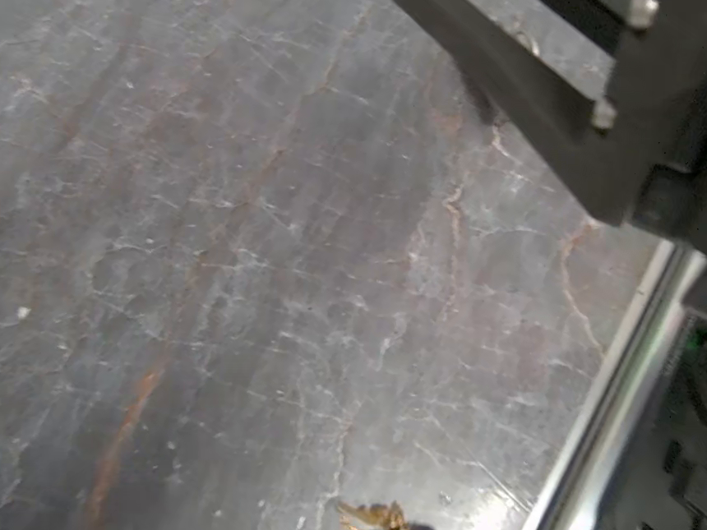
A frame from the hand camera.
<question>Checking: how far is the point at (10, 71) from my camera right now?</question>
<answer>About 10.4 inches from the camera.</answer>
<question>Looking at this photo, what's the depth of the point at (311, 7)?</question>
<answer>Estimated at 12.1 inches.</answer>
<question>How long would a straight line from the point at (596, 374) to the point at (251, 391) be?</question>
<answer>I get 6.5 inches.</answer>
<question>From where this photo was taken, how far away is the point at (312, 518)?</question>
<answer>I'd estimate 8.8 inches.</answer>
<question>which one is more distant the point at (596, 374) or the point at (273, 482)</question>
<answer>My answer is the point at (596, 374).</answer>
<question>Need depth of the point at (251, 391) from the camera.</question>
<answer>9.3 inches.</answer>
